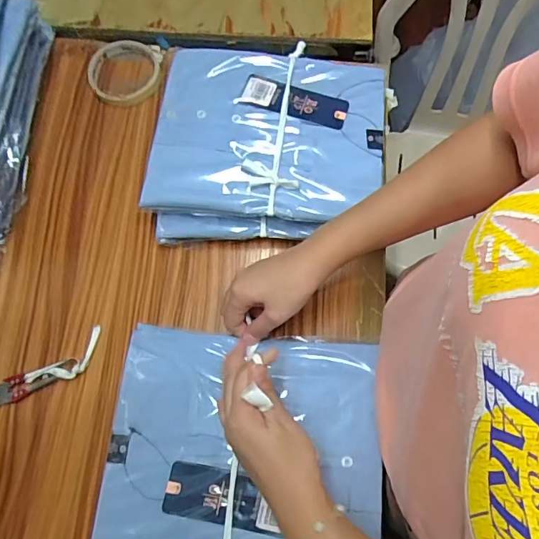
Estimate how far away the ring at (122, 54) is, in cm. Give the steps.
Endpoints: (86, 73), (160, 73)
True span: about 9.0 cm
Span in the image = 160 - 86 = 74 px
Focal length: about 450 px
Distance = focal length * true span / span in the image = 450 * 9.0 / 74 = 54.7 cm
